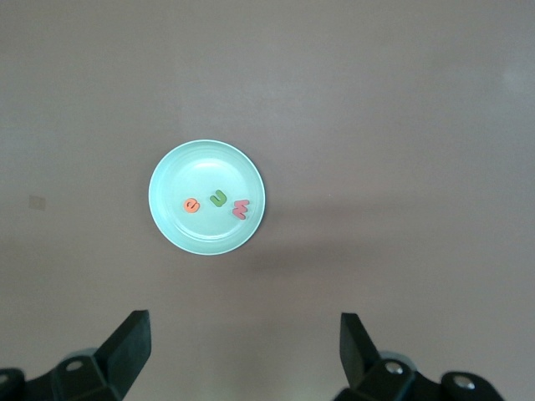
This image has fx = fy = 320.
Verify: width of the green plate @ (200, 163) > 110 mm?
yes
